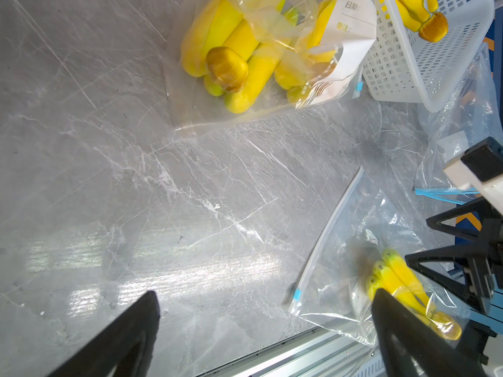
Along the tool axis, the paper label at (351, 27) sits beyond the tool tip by 16.6 cm.
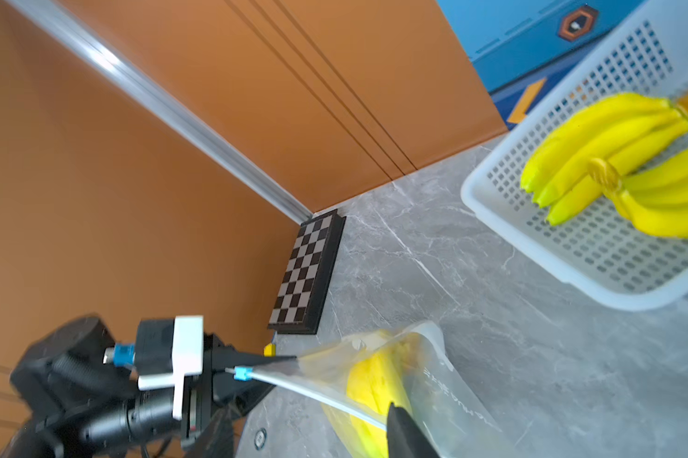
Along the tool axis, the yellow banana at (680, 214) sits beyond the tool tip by 23.5 cm.
